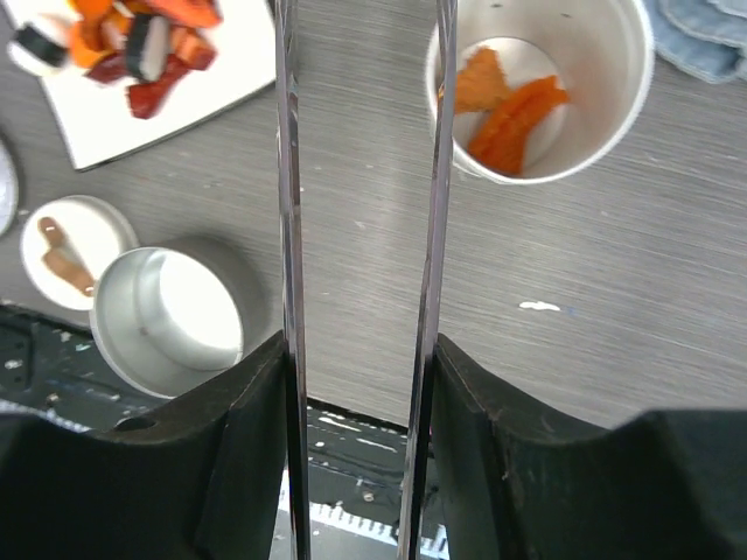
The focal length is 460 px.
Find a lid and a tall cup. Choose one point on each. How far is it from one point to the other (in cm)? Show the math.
Lid: at (89, 233), depth ~ 41.4 cm
Tall cup: at (595, 43), depth ~ 26.7 cm
Difference across the image ~ 39.9 cm
Depth difference = 41.4 - 26.7 = 14.7 cm
Straight-line distance = sqrt(difference across the image**2 + depth difference**2) = sqrt(39.9**2 + 14.7**2) = 42.5 cm
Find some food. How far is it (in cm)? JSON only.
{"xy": [148, 40], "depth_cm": 33.5}
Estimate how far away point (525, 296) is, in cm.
39.7
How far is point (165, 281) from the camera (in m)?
0.44
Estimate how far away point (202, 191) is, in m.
0.41
